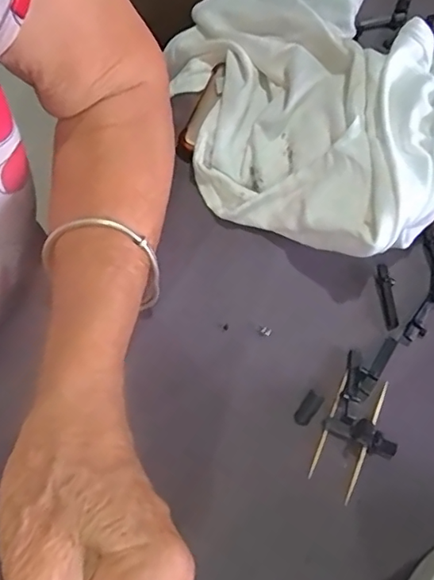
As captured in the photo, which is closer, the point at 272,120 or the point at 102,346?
the point at 102,346

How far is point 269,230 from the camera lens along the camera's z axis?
303 mm

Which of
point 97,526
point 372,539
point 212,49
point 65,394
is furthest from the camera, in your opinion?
point 212,49

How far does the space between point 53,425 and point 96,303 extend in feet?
0.17

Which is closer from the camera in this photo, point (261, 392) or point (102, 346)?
point (102, 346)

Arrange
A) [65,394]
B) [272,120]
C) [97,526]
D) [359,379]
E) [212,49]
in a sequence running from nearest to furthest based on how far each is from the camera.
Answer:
[97,526], [65,394], [359,379], [272,120], [212,49]

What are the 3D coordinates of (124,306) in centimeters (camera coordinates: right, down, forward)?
(-4.0, 0.6, 23.5)

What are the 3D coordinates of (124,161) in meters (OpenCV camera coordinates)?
(-0.045, -0.064, 0.259)

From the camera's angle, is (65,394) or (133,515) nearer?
(133,515)

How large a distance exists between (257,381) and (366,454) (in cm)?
6.2

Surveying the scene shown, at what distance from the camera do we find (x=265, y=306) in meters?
0.29

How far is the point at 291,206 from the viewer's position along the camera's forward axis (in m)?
0.29

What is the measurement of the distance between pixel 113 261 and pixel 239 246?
3.50 inches

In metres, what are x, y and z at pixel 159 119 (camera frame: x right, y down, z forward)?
(-0.030, -0.092, 0.277)

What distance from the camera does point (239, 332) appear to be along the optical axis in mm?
284

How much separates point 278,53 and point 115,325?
0.20 metres

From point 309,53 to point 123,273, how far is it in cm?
18.8

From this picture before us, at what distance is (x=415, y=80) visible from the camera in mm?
283

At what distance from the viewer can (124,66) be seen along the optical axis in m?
0.26

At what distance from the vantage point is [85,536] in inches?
7.20

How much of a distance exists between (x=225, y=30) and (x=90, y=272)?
0.21m

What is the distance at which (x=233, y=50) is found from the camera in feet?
1.10

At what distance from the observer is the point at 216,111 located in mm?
322
